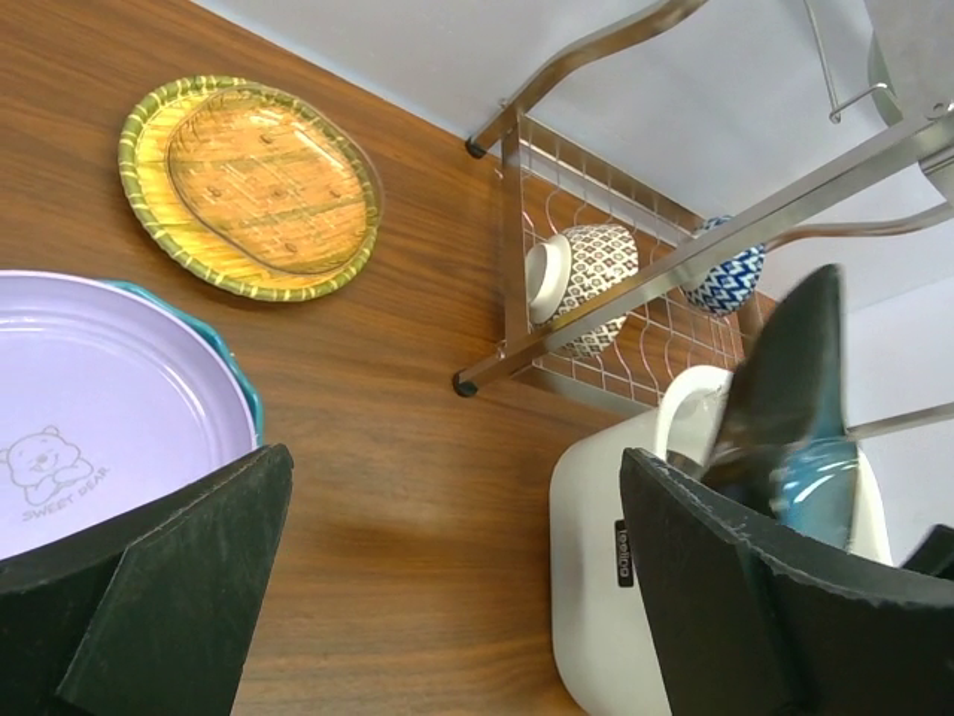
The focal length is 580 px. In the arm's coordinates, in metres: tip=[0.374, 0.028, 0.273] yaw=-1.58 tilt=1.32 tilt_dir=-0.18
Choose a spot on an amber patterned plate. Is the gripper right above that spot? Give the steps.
Amber patterned plate: at (243, 182)
Where the gripper would land: (220, 554)
Offset right in the picture ≈ -0.033 m (measured in the arm's xy plane; from this camera angle, the point appears right of the landing spot)
Offset up in the picture ≈ 0.253 m
Picture right, in the arm's axes = (cos(yaw), sin(yaw)) = (cos(-1.58), sin(-1.58)) = (-0.009, -1.000)
Picture up, in the arm's axes = (-sin(yaw), cos(yaw)) = (1.000, -0.009)
Move = offset right * picture right + offset up * picture up = -0.033 * (-0.009, -1.000) + 0.253 * (1.000, -0.009) = (0.253, 0.031) m
Goal = tip + move = (0.374, 0.028) + (0.253, 0.031) = (0.627, 0.059) m
Distance to move = sqrt(0.253^2 + 0.031^2) = 0.255 m
Lined up (within 0.02 m)? 0.255 >= 0.02, so no
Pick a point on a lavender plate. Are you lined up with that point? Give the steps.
Lavender plate: at (124, 409)
Where the gripper would land: (220, 554)
Offset right in the picture ≈ -0.069 m
Offset up in the picture ≈ 0.070 m
Picture right, in the arm's axes = (cos(yaw), sin(yaw)) = (cos(-1.58), sin(-1.58)) = (-0.009, -1.000)
Picture up, in the arm's axes = (-sin(yaw), cos(yaw)) = (1.000, -0.009)
Move = offset right * picture right + offset up * picture up = -0.069 * (-0.009, -1.000) + 0.070 * (1.000, -0.009) = (0.071, 0.068) m
Goal = tip + move = (0.374, 0.028) + (0.071, 0.068) = (0.445, 0.096) m
Distance to move = sqrt(0.071^2 + 0.068^2) = 0.098 m
Lined up (within 0.02 m)? 0.098 >= 0.02, so no
